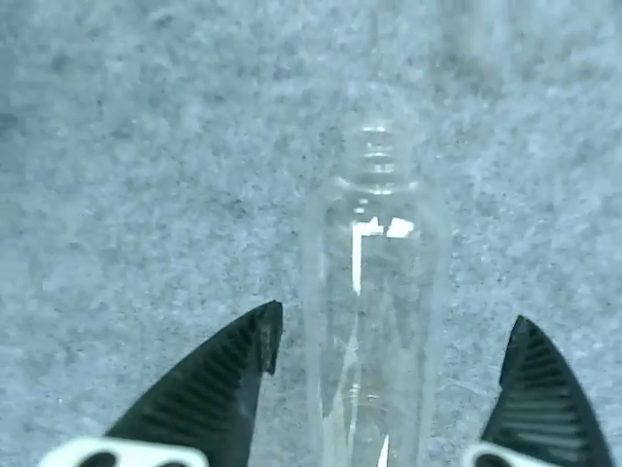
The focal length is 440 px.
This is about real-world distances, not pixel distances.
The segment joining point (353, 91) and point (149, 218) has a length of 0.08 meters.
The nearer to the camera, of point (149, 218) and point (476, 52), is point (476, 52).
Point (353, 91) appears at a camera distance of 0.13 meters.
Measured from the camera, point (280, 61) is 0.12 meters away.
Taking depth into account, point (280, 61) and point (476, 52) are 0.06 meters apart.
